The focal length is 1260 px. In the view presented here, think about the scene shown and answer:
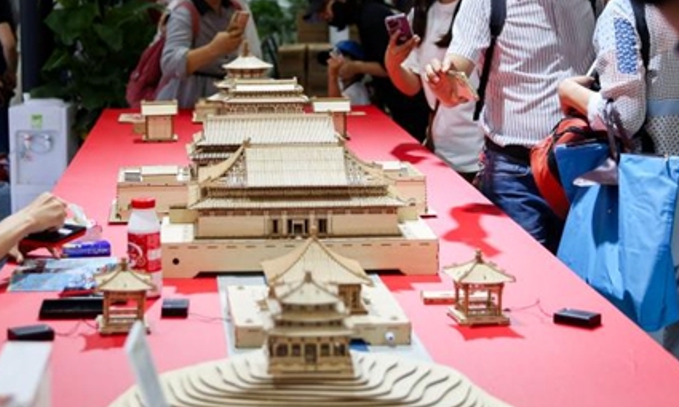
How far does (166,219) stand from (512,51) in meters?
1.32

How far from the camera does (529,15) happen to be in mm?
3919

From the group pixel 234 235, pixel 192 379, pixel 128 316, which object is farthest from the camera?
pixel 234 235

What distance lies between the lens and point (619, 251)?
10.5 feet

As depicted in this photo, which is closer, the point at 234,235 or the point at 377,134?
the point at 234,235

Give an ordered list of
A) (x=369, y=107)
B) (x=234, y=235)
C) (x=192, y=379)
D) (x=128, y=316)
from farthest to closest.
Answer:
(x=369, y=107), (x=234, y=235), (x=128, y=316), (x=192, y=379)

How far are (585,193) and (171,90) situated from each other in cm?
275

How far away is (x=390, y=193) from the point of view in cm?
298

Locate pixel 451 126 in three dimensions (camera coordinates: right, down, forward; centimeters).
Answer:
(41, -28, 463)

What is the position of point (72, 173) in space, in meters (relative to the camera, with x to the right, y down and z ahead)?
(-0.87, -0.10, 4.09)

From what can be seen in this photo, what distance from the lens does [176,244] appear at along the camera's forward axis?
9.21 feet

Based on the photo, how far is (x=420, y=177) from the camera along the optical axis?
11.1ft

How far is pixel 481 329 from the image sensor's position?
2.46m

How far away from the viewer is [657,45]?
130 inches

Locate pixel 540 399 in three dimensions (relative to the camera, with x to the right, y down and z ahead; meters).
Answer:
(0.32, 0.31, 2.06)

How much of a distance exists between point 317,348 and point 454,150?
289cm

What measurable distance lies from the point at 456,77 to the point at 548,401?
5.92ft

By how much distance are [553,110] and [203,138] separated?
1125 millimetres

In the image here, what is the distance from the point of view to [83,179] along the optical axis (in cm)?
398

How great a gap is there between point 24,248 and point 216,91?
2497 mm

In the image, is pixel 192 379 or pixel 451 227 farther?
pixel 451 227

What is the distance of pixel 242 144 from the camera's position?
3.13 m

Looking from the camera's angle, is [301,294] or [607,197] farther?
[607,197]
